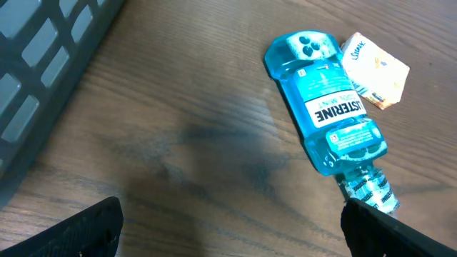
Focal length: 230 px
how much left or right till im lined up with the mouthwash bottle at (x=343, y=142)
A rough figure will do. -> Looks like 92 mm right.
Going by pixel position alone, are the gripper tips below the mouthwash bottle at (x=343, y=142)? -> Yes.
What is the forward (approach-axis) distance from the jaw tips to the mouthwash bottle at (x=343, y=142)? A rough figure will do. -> Something like 92 mm.
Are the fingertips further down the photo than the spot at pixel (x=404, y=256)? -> No.
